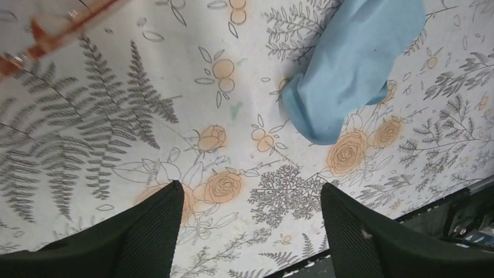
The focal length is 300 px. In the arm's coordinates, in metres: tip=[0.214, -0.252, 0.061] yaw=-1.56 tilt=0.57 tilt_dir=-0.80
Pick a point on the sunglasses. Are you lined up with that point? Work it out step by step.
Sunglasses: at (49, 35)
Where the gripper would land: (217, 142)
Offset right in the image ≈ -0.074 m
Offset up in the image ≈ 0.069 m
Image right, in the arm's axes = (cos(yaw), sin(yaw)) = (cos(-1.56), sin(-1.56)) = (0.011, -1.000)
Image up, in the arm's axes = (-sin(yaw), cos(yaw)) = (1.000, 0.011)
Move = offset right × image right + offset up × image up = -0.074 × (0.011, -1.000) + 0.069 × (1.000, 0.011) = (0.068, 0.075) m
Target = tip + move = (0.214, -0.252) + (0.068, 0.075) = (0.282, -0.177) m
Distance to move = √(0.068² + 0.075²) = 0.101 m
Lined up (within 0.02 m)? 0.101 ≥ 0.02, so no
